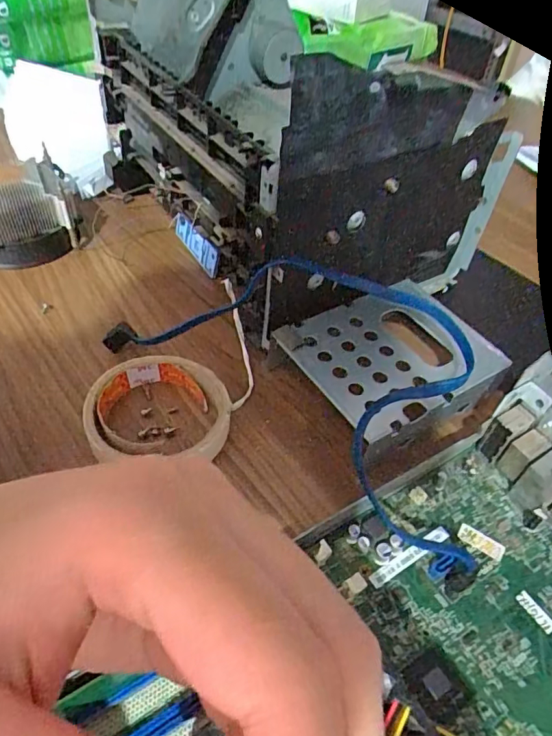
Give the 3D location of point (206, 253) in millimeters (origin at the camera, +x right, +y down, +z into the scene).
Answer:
(-60, -99, 440)

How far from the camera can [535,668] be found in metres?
0.24

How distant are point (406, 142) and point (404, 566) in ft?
0.83

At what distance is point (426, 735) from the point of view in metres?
0.17

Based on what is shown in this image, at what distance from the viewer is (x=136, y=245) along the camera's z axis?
18.53 inches

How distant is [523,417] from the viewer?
0.31 meters

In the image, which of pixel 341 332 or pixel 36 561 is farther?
pixel 341 332

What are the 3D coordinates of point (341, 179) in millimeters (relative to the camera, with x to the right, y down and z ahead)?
(40, -115, 310)

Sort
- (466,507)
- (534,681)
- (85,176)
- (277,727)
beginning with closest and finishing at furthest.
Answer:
(277,727)
(534,681)
(466,507)
(85,176)

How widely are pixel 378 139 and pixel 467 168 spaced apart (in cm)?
10.0

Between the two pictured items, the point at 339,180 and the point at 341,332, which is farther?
the point at 341,332

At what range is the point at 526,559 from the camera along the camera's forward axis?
282mm

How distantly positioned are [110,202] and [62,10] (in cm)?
24.8

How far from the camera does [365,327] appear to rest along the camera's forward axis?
1.172 feet

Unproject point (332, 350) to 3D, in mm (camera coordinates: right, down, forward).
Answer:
(38, -11, 339)

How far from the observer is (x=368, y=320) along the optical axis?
1.188 feet

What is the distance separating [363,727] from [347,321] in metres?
0.29

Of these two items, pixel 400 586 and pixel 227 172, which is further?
pixel 227 172

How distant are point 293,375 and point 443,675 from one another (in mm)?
202

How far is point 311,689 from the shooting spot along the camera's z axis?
73 mm

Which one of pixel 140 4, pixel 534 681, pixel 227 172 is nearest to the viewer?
pixel 534 681

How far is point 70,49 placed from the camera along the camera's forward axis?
654mm

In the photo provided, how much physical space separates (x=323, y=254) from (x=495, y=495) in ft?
0.61
